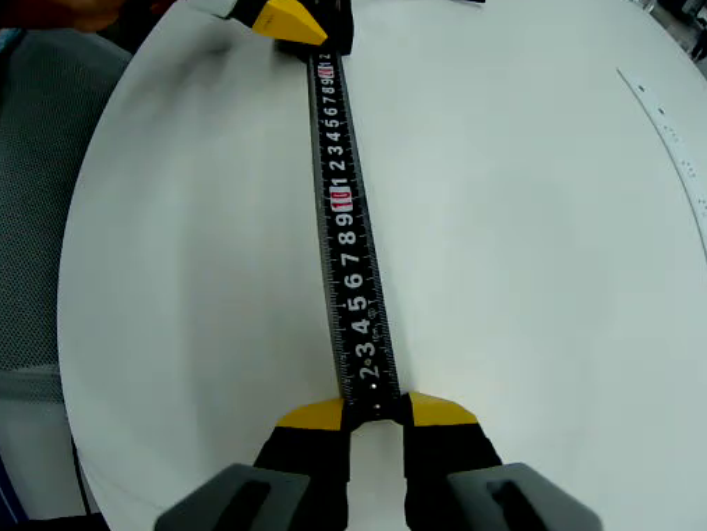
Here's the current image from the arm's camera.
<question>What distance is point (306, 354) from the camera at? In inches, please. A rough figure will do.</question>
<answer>5 inches</answer>
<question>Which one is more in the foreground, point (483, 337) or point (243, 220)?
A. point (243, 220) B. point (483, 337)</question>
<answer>B.</answer>
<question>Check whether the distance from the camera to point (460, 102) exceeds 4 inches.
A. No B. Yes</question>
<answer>B.</answer>
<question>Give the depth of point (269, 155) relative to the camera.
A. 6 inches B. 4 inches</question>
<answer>A.</answer>
